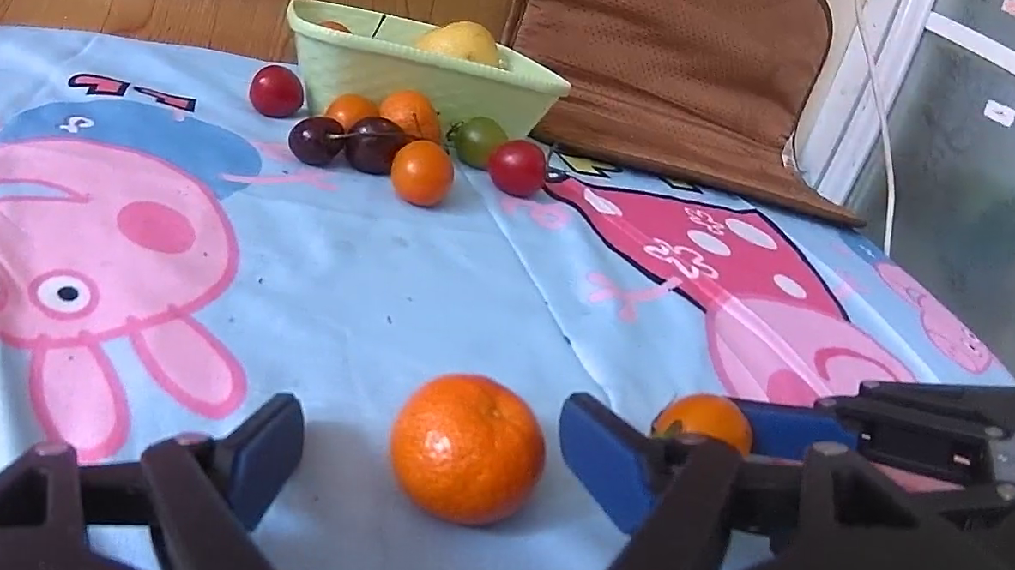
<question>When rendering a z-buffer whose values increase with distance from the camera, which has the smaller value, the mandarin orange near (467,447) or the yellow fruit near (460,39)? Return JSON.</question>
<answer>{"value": "the mandarin orange"}</answer>
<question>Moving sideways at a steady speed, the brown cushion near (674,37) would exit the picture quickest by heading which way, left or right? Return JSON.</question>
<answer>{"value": "right"}</answer>
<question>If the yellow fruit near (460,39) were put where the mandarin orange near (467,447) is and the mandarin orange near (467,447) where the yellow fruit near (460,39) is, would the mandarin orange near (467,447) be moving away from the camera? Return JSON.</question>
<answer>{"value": "yes"}</answer>
